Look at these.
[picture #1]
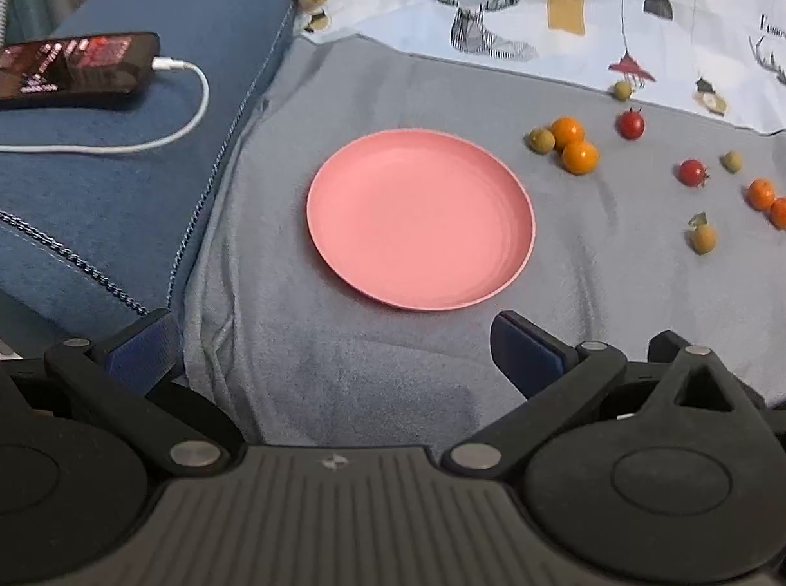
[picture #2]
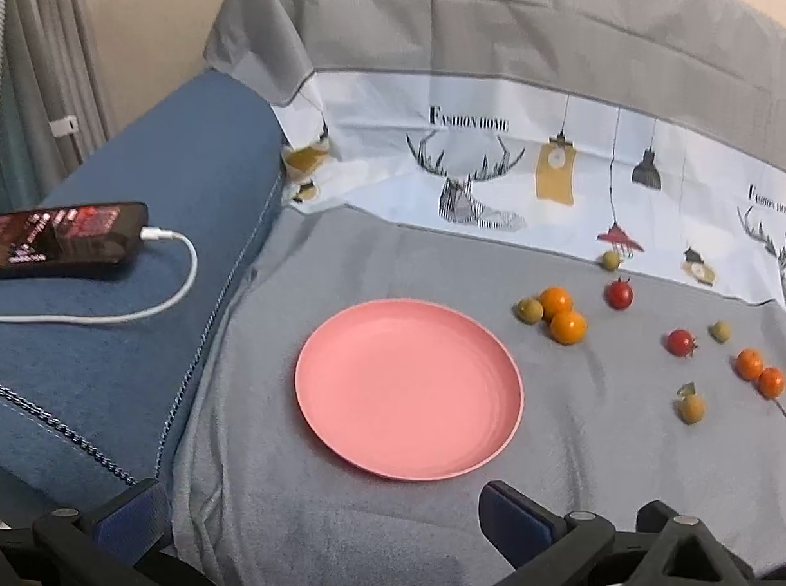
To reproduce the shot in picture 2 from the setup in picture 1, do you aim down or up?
up

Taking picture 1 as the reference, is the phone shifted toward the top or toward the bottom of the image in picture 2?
toward the bottom

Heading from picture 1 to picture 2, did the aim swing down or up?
up

